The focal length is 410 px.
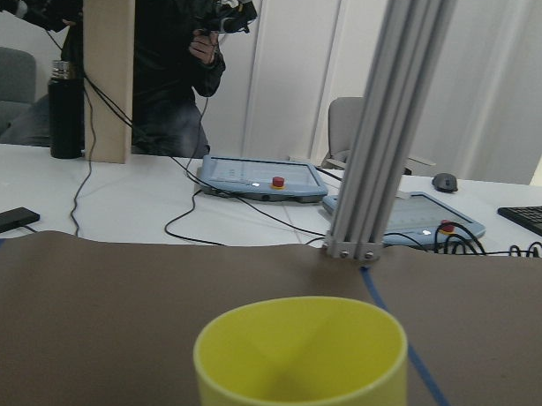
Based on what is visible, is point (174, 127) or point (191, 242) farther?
point (174, 127)

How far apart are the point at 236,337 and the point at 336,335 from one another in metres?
0.040

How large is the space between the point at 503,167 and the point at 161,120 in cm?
179.6

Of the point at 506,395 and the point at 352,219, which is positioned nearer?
the point at 506,395

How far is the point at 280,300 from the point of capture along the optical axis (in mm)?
168

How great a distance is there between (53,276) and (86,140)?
2.332 feet

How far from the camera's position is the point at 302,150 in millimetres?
2415

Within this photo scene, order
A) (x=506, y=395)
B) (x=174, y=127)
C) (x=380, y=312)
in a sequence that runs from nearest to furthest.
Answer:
1. (x=380, y=312)
2. (x=506, y=395)
3. (x=174, y=127)

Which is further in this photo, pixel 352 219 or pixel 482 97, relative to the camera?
pixel 482 97

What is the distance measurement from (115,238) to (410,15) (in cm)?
55.0

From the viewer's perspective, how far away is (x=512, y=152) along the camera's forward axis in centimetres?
209.3

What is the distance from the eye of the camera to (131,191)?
885mm

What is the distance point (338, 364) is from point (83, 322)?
0.268 meters

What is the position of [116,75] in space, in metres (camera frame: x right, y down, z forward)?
(-0.372, -0.308, 0.996)

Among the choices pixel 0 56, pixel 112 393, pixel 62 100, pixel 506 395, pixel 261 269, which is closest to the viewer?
pixel 112 393

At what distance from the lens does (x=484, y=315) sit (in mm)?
435

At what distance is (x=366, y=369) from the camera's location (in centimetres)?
15.2

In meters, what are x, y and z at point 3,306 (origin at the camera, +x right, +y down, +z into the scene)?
(-0.234, 0.091, 0.359)

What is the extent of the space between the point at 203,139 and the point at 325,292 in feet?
3.069

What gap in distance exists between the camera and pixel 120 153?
105.5cm

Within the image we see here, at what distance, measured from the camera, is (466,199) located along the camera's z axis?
1.115m

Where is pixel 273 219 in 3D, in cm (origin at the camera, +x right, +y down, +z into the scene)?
(0.5, 3.3, 83.7)

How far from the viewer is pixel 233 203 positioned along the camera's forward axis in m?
0.881
